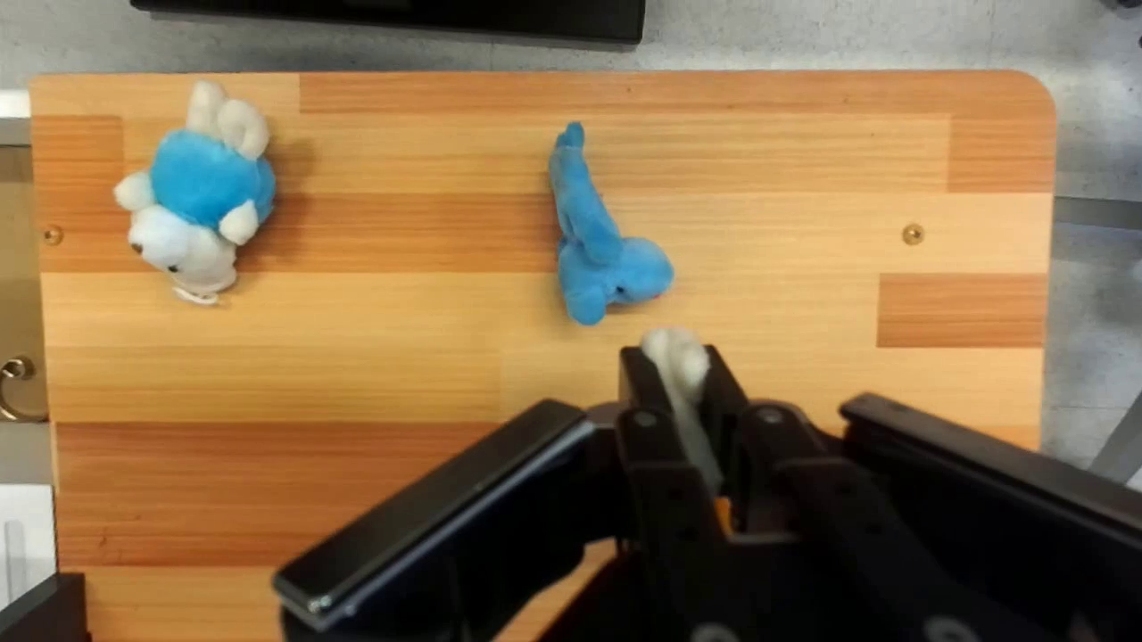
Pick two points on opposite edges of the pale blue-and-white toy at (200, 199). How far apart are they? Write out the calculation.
Physical size ≈ 6.6 cm
Opposite edges: (151, 264), (264, 118)
Apparent size = √((264 - 151)² + (264 - 118)²) = 185 px
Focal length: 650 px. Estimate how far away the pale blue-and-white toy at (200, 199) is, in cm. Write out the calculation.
Depth = focal length × physical size / apparent size = 650 × 6.6 / 185 = 23.2 cm
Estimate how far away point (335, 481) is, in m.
0.282
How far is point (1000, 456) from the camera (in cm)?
11.1
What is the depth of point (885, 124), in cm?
26.4
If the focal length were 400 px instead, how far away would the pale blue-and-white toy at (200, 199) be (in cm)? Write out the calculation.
Depth = focal length × physical size / apparent size = 400 × 6.6 / 185 = 14.3 cm
